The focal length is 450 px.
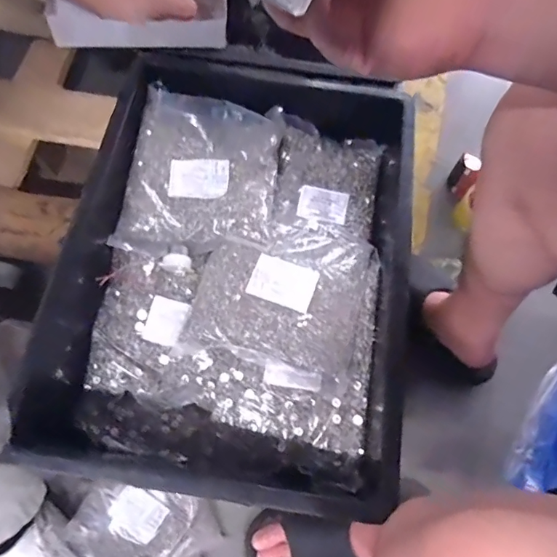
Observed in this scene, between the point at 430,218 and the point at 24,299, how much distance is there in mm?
729

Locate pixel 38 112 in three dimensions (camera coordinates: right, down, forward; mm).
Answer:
(-387, -268, 721)

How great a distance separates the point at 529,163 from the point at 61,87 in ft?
2.322

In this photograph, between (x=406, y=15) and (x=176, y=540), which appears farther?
(x=176, y=540)

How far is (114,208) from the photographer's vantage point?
0.519m

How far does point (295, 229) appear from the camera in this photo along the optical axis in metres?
0.539

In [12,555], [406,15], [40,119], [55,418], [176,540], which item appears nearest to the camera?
[406,15]

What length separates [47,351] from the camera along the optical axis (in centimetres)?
49.8

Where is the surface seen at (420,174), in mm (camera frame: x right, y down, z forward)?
(275, -200, 865)

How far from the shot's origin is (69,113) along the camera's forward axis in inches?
28.14

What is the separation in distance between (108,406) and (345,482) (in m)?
0.269

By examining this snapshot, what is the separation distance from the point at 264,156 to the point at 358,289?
0.654ft

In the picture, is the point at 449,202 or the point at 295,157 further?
the point at 449,202

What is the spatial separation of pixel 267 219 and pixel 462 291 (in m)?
0.261

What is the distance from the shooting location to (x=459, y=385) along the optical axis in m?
0.720

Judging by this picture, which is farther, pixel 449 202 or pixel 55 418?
pixel 449 202

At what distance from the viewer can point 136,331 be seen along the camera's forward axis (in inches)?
19.47

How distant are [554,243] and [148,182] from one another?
1.384 ft

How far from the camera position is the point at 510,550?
0.225 metres

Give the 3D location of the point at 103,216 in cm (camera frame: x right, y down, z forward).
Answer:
(-20.1, -7.2, 51.5)

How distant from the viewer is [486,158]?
38.3 centimetres

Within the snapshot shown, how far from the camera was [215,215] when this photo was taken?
52.0 cm

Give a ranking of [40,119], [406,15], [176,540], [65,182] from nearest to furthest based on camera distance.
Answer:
[406,15] < [176,540] < [40,119] < [65,182]
